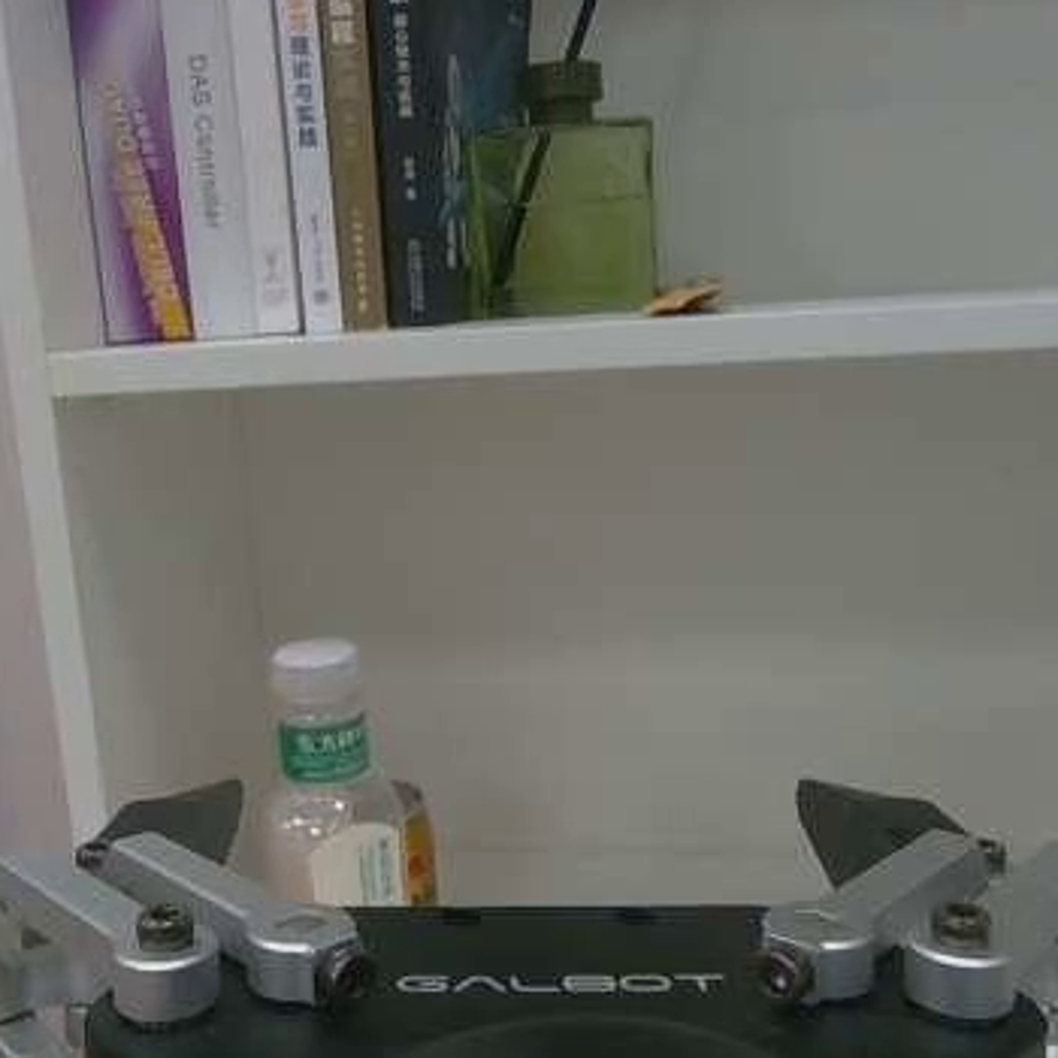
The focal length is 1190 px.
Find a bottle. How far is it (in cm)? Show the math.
Pixel: (560, 182)
Endpoints: (473, 190), (651, 186)
Apparent span = sqrt((651 - 473)**2 + (190 - 186)**2) = 178 px
Physical span ~ 8.5 cm
Depth = focal length * physical span / apparent span = 1190 * 8.5 / 178 = 56.8 cm
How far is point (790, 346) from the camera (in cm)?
45.6
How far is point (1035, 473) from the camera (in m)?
0.680
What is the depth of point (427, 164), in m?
0.513
